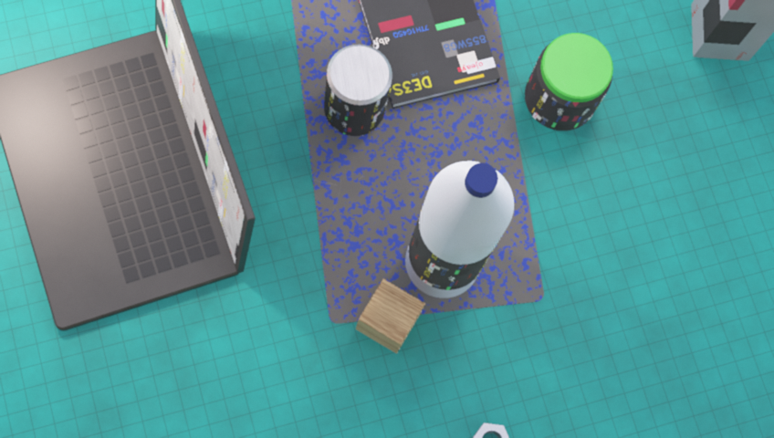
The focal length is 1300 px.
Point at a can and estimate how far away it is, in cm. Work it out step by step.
Location: (357, 89)
Edges: (326, 87), (388, 93)
Size in the image = √((388 − 326)² + (93 − 87)²) = 62 px
Real size ≈ 7.0 cm
Distance from the camera = focal length × real size ÷ size in the image = 1300 × 7.0 ÷ 62 = 146.8 cm
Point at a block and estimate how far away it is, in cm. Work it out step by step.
Location: (390, 316)
Edges: (375, 340), (404, 291)
Size in the image = √((404 − 375)² + (340 − 291)²) = 57 px
Real size ≈ 6.5 cm
Distance from the camera = focal length × real size ÷ size in the image = 1300 × 6.5 ÷ 57 = 148.2 cm
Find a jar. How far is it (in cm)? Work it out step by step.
Location: (569, 81)
Edges: (546, 127), (592, 36)
Size in the image = √((592 − 546)² + (127 − 36)²) = 102 px
Real size ≈ 12.4 cm
Distance from the camera = focal length × real size ÷ size in the image = 1300 × 12.4 ÷ 102 = 158.0 cm
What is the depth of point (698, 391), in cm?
150.3
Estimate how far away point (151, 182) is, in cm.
150.9
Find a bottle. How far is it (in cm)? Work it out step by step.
Location: (458, 228)
Edges: (422, 208), (492, 250)
Size in the image = √((492 − 422)² + (250 − 208)²) = 82 px
Real size ≈ 8.6 cm
Distance from the camera = focal length × real size ÷ size in the image = 1300 × 8.6 ÷ 82 = 136.3 cm
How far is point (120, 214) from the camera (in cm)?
149.6
